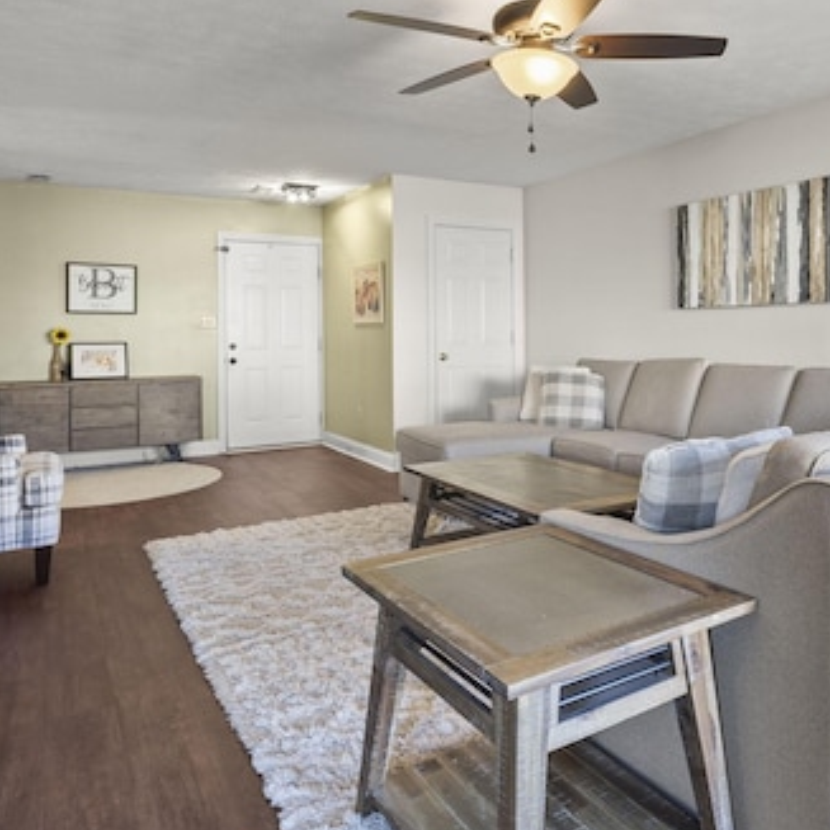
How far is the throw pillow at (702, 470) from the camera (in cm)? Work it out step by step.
Edges: (645, 455), (792, 434)
Real span ≈ 34.3 cm
Apparent span = √((792 − 645)² + (455 − 434)²) = 148 px
Focal length ≈ 740 px
Distance = focal length × real span / apparent span = 740 × 34.3 / 148 = 171.5 cm
